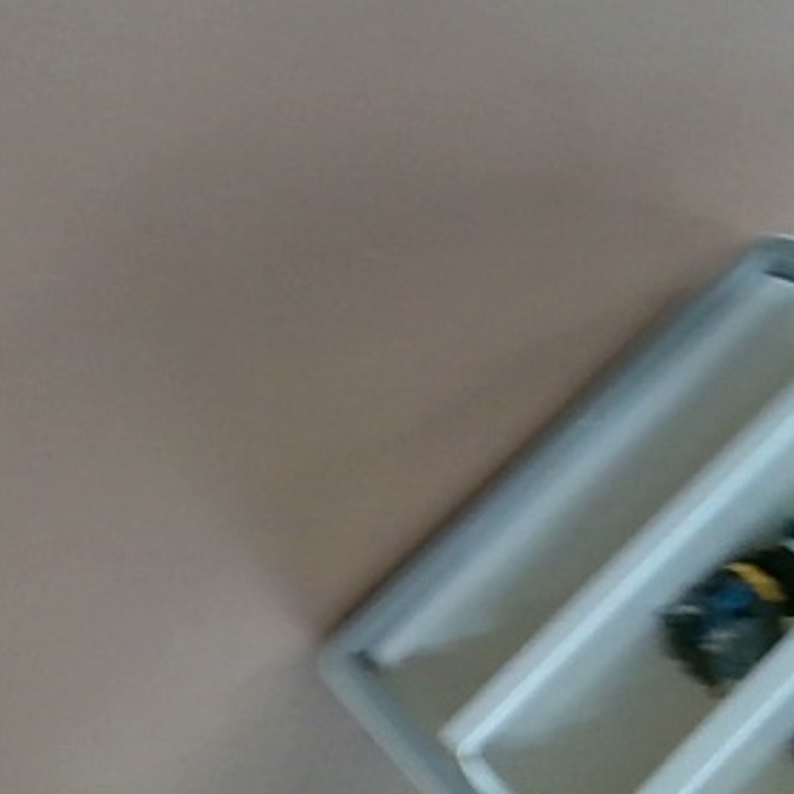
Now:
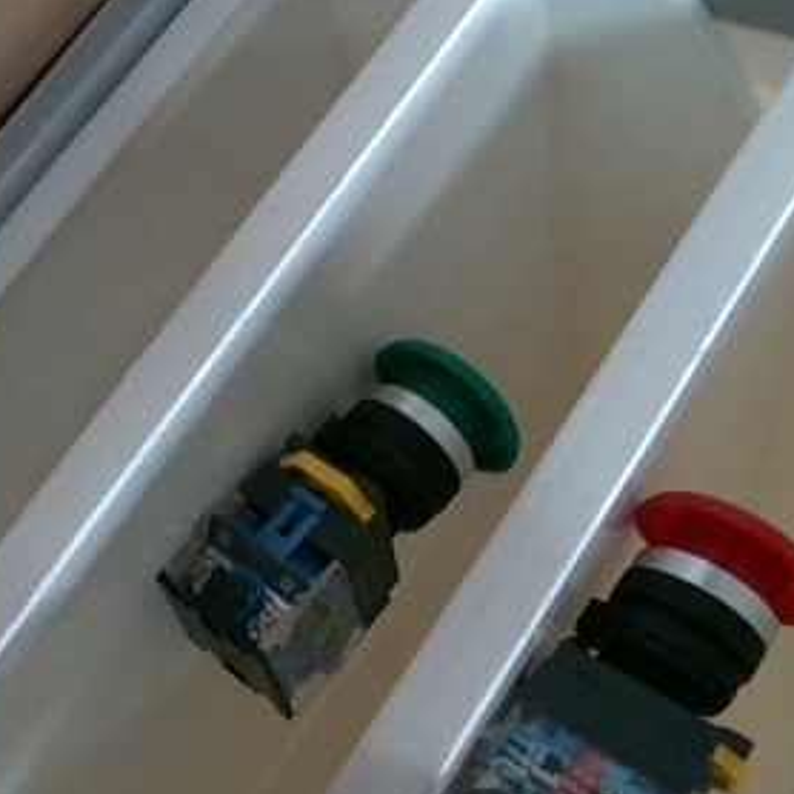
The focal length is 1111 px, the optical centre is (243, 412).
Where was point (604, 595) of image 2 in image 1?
out of view
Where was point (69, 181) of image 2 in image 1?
[632, 414]
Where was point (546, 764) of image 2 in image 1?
out of view
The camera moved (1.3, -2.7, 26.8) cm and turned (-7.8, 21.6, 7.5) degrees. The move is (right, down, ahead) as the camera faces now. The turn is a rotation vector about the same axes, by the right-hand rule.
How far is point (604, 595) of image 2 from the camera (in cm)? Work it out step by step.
Same point in image 1: out of view, so can't triangulate
Depth by eye ~ 20.3 cm
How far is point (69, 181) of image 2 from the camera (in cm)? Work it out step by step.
Same point in image 1: (632, 414)
Lens distortion: small
Without the rotation = (632, 414) rotated by (7.8, -21.6, -7.5) degrees = (188, 243)
Parallax in x = 188 - 69 = 119 px
Pixels from centre = 188 - 243 = -55 px
Depth = (focal length * move right - pixels from centre * move ahead) / parallax = (1111 * 1.3 - (-55) * 26.8) / 119 = (1444.3 - (-1474)) / 119 = 2918.3 / 119 = 24.5 cm
